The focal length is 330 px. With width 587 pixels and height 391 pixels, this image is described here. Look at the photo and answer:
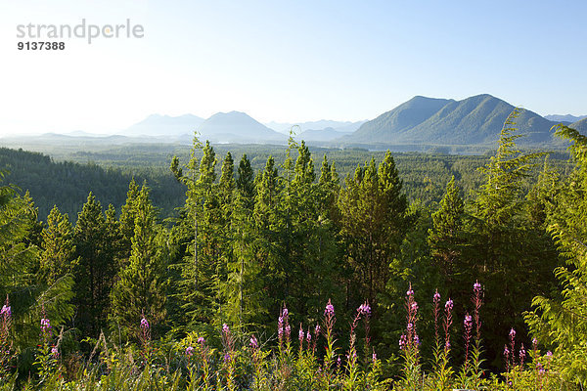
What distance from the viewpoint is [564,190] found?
452 inches

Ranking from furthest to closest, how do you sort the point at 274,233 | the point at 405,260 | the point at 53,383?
the point at 274,233
the point at 405,260
the point at 53,383

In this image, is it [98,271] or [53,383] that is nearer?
[53,383]

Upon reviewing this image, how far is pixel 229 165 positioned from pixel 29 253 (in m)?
20.4

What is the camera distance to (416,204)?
2948 cm

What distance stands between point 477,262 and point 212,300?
570 inches

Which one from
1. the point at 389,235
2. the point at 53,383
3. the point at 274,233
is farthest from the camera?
the point at 389,235

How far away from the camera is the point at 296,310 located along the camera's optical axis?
1797 centimetres

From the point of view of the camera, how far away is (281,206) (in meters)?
18.6

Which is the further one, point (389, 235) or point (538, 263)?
point (389, 235)

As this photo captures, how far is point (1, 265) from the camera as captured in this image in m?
9.65

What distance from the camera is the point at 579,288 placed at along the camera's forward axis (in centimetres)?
902

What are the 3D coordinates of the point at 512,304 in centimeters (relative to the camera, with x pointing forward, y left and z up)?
(1566, -1043, -520)

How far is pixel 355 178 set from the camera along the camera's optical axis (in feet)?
95.9

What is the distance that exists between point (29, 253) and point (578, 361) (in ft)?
49.9

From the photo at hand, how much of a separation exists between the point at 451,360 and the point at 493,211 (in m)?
7.60

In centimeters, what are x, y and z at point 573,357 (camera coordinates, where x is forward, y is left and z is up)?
(792, -676, -390)

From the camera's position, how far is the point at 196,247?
64.6 ft

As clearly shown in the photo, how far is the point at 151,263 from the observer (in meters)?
20.6

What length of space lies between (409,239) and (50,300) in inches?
552

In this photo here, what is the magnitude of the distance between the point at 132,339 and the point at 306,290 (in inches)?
473

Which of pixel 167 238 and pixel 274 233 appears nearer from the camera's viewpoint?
pixel 274 233

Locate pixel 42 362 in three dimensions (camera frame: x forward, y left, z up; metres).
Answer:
(4.48, 3.42, -2.27)
